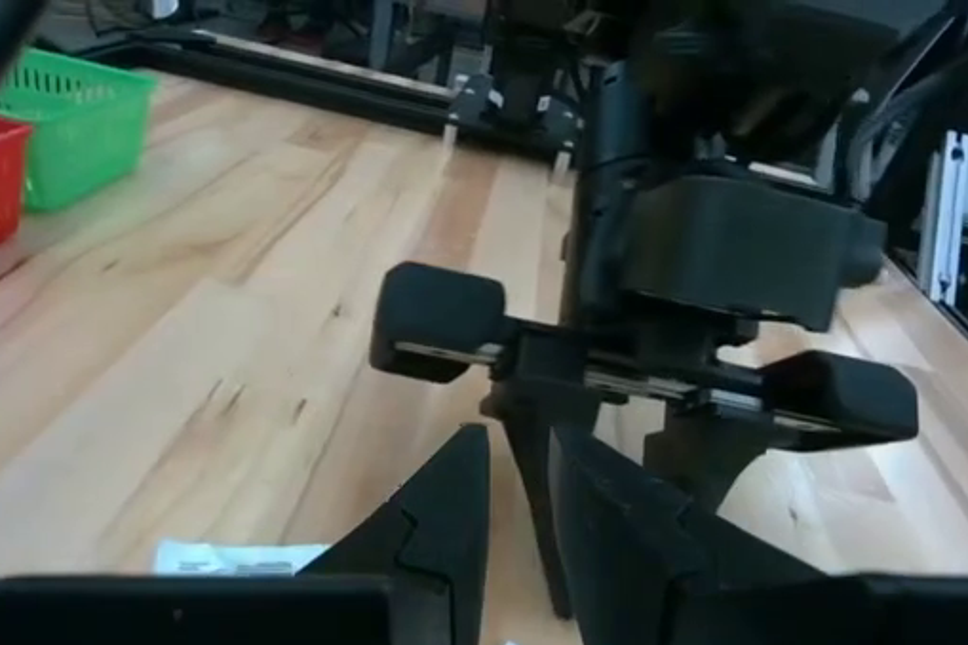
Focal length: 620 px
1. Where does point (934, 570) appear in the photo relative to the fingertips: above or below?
Point (934, 570) appears below the fingertips in the photo.
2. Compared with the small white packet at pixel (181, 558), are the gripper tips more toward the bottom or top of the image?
The gripper tips are nearer the top of the image than the small white packet at pixel (181, 558).
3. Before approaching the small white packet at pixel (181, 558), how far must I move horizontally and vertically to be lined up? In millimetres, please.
99 millimetres to the left and 72 millimetres down, roughly.
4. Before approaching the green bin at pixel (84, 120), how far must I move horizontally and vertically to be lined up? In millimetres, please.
218 millimetres to the left and 59 millimetres up, roughly.
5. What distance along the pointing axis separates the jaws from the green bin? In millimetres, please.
Around 257 millimetres to go.
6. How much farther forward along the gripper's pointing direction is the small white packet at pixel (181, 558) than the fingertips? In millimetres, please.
Around 61 millimetres forward.
